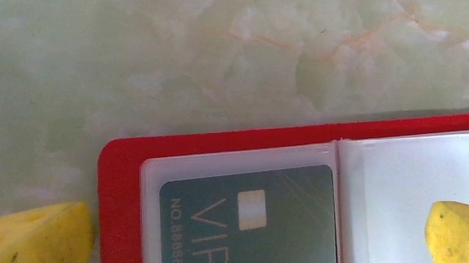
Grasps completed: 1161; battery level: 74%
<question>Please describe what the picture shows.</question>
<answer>The picture shows an open red holder with clear plastic sleeves, one containing a dark grey VIP card, on a pale marbled surface, with yellow gripper fingertips at the left and right edges.</answer>
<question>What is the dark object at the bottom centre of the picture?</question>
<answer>A VIP card with a chip</answer>
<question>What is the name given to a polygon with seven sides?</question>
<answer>A heptagon</answer>
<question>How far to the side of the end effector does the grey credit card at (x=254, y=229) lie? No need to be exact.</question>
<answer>Just about 1 mm to the left.</answer>
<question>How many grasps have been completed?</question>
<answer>A total of 1161 grasps have been completed.</answer>
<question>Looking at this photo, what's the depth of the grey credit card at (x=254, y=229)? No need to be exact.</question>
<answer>It's roughly 101 mm from the lens.</answer>
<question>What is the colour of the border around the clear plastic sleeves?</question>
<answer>The border is red.</answer>
